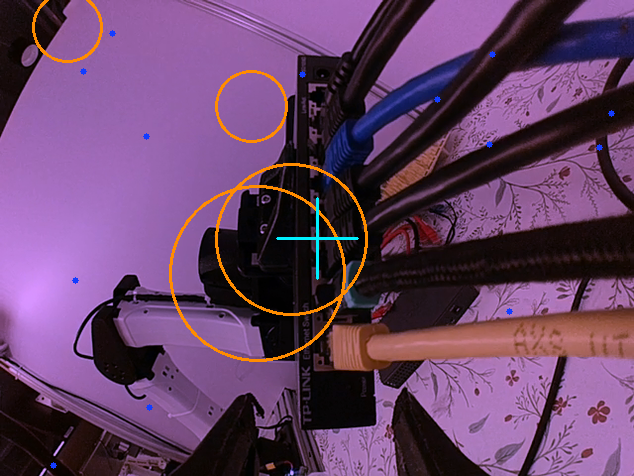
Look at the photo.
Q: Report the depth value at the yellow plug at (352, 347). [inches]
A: Around 3.0 inches.
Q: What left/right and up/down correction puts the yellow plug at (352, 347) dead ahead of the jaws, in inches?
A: Right 0.3 inches, up 1.2 inches.
